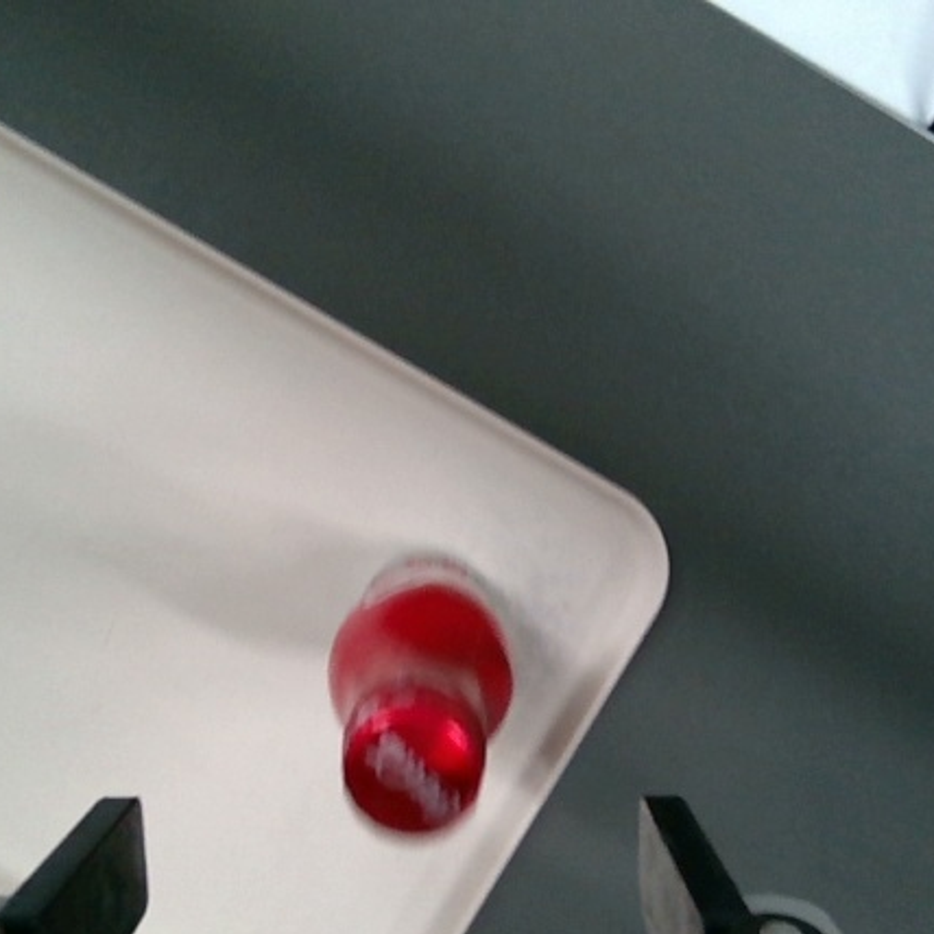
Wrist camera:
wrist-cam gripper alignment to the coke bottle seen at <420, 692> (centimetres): right by 0.6, then up by 1.5
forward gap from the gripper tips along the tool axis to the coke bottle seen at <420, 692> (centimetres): 2.3
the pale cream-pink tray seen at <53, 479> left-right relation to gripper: left
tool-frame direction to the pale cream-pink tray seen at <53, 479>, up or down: up
